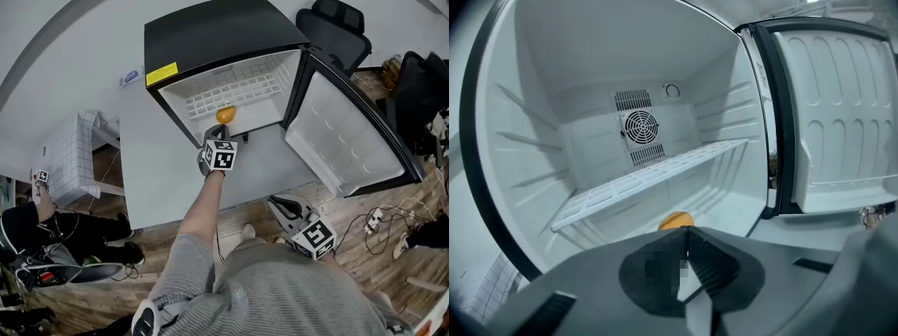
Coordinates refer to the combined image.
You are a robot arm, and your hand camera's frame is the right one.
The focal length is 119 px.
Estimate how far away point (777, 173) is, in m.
0.236
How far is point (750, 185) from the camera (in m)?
0.298
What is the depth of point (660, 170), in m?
0.157
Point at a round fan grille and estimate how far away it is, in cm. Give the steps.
Location: (641, 127)
Opposite edges: (633, 112), (650, 143)
Size in the image = sqrt((650 - 633)**2 + (143 - 112)**2) = 35 px
Real size ~ 8.6 cm
Distance = focal length * real size / size in the image = 119 * 8.6 / 35 = 29.2 cm
